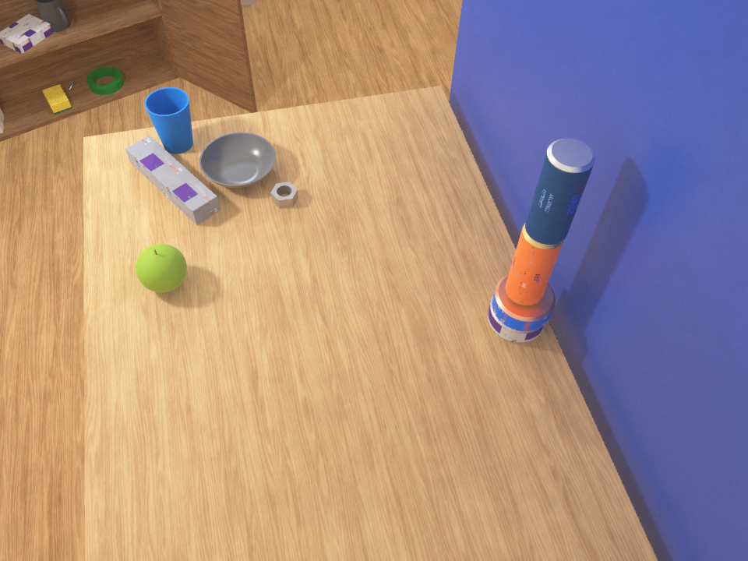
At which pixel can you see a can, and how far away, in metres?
[531,269], 0.909 metres

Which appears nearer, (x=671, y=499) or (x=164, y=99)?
(x=671, y=499)

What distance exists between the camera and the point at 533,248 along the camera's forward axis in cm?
87.7

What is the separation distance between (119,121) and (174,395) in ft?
4.97

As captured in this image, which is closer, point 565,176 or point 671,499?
point 565,176

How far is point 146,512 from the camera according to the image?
87.2 cm

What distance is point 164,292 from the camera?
1.05 metres

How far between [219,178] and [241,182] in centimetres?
3.9

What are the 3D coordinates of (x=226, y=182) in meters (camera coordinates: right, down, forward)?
(-0.250, -0.165, 1.191)

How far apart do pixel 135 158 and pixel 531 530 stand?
846mm

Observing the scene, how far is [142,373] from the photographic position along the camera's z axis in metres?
0.98

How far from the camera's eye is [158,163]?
3.850 ft

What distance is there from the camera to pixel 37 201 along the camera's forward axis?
202.3 centimetres

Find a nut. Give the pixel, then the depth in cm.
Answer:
[284,190], 117.9 cm

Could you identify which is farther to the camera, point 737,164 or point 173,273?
point 173,273

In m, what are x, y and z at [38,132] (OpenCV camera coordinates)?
(-1.044, -0.462, 2.190)

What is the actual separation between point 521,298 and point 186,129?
640mm

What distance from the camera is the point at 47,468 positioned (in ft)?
5.13

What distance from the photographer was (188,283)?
3.527 feet
